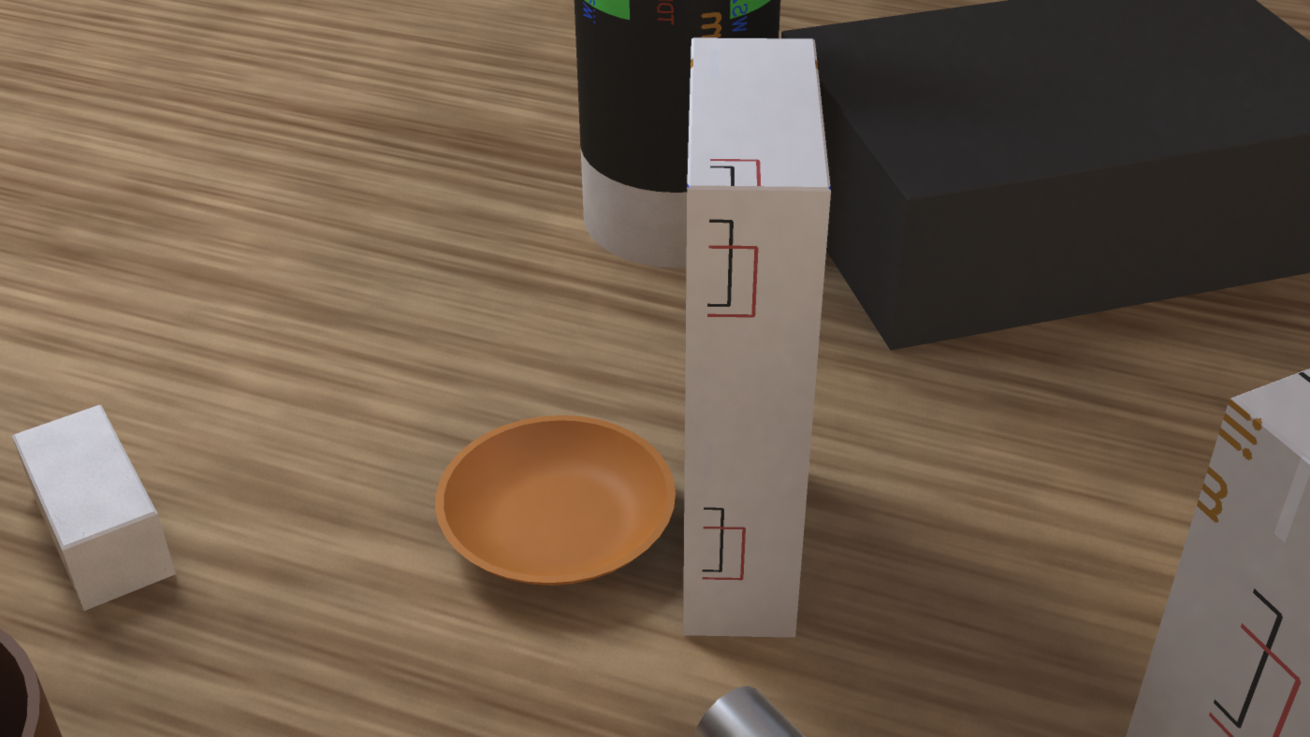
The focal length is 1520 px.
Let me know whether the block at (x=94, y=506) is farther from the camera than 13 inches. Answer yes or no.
yes
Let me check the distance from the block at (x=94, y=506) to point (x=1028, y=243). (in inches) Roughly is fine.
15
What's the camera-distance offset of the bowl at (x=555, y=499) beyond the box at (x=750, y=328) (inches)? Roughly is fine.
5
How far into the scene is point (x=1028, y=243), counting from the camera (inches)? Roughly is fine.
24
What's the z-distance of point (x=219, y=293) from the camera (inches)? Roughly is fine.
26
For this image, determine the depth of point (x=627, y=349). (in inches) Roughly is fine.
25
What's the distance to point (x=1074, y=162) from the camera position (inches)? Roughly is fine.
24
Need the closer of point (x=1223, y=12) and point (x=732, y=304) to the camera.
point (x=732, y=304)
